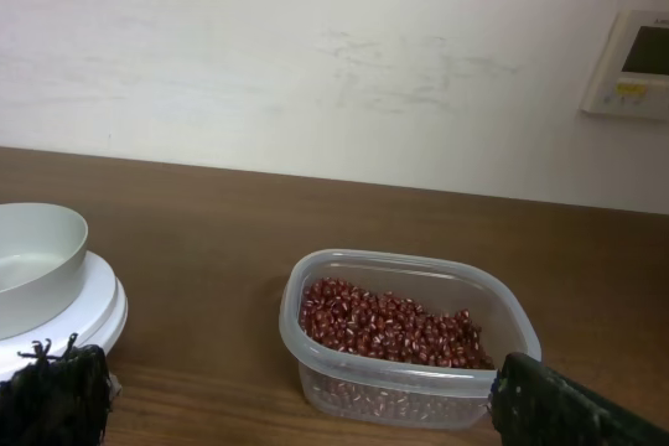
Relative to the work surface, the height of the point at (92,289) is 4.0 centimeters.
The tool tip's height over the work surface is 17.3 centimeters.
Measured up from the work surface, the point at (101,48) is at 16.2 centimeters.
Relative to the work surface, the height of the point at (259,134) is 6.0 centimeters.
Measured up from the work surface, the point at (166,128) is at 5.5 centimeters.
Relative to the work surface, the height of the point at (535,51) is 20.9 centimeters.
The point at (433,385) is 6.9 centimeters above the work surface.
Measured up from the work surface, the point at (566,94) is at 16.0 centimeters.
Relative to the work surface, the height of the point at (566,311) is 0.0 centimeters.
